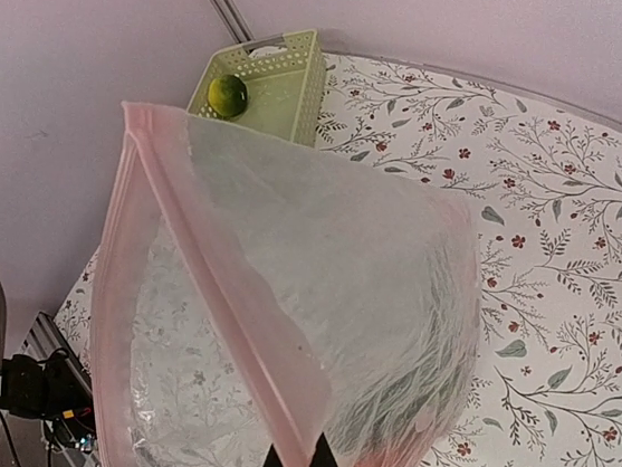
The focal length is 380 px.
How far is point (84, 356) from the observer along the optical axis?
0.529 meters

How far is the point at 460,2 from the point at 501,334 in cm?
43.6

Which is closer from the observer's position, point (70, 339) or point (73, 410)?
point (73, 410)

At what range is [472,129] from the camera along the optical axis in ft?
1.596

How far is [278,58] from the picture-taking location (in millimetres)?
636

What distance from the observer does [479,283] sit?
39.3 cm

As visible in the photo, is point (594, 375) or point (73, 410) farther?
point (73, 410)

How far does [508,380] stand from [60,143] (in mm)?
739

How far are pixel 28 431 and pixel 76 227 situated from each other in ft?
1.330

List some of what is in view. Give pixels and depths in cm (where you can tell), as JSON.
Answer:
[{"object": "pale green basket", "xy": [265, 80], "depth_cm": 67.4}, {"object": "pink zipper", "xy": [216, 298]}]

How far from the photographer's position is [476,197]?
17.37 inches

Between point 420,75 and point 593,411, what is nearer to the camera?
point 593,411

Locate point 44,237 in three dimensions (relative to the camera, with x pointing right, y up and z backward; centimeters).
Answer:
(-48.7, -0.5, -57.8)

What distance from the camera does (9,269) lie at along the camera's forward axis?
1.755ft

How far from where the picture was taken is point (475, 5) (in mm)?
429

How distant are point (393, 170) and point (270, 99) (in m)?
0.275

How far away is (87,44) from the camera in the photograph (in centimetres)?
51.8

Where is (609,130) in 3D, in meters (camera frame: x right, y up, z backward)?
(0.423, 0.147, -0.411)
